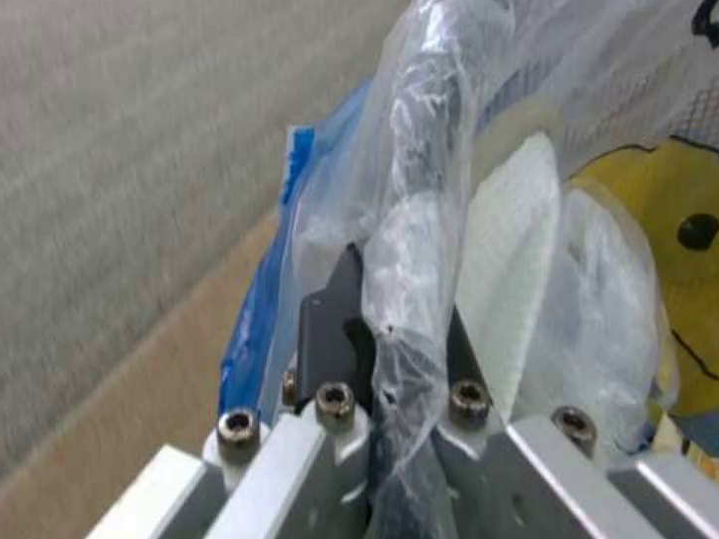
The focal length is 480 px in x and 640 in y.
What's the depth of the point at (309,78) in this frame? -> Maybe 853 mm.
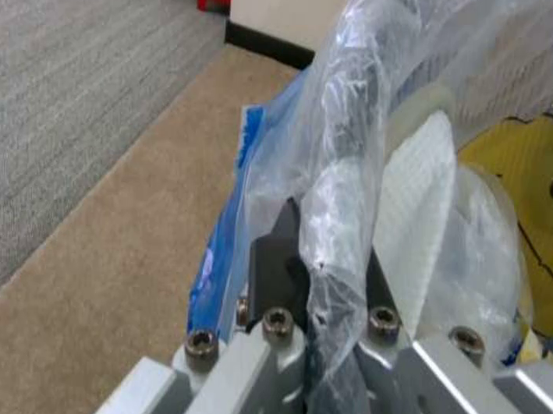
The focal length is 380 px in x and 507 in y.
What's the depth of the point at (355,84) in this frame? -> Maybe 117 mm.
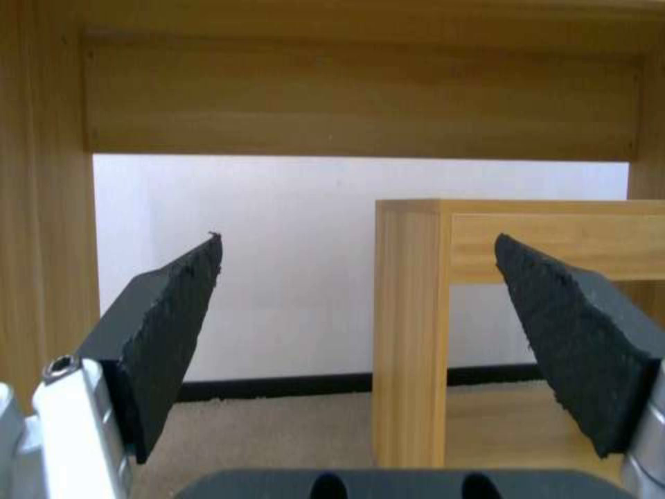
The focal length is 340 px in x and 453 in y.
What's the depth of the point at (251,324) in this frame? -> Maybe 961 mm.
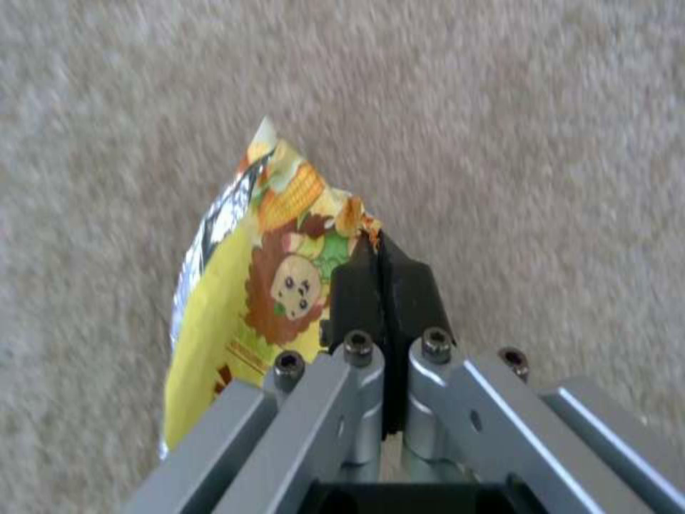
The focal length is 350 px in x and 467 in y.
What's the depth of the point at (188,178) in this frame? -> Maybe 157 mm.
